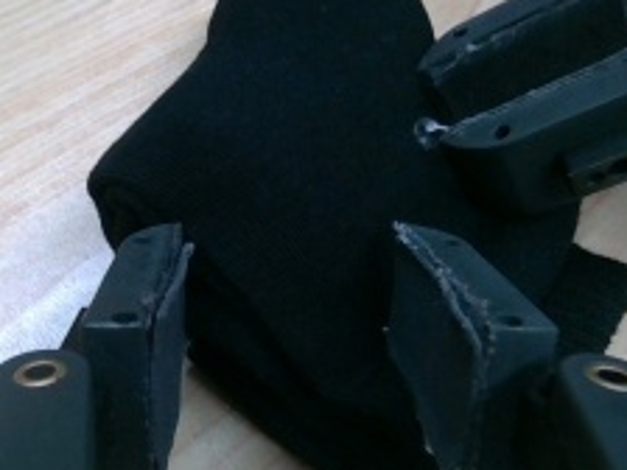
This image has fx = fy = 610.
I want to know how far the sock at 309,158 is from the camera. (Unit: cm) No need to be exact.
10

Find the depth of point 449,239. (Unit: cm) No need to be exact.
9

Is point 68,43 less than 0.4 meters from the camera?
yes

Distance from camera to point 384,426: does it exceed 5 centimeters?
yes

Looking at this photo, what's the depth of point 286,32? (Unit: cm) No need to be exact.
13

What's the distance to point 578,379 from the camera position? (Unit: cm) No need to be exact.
7

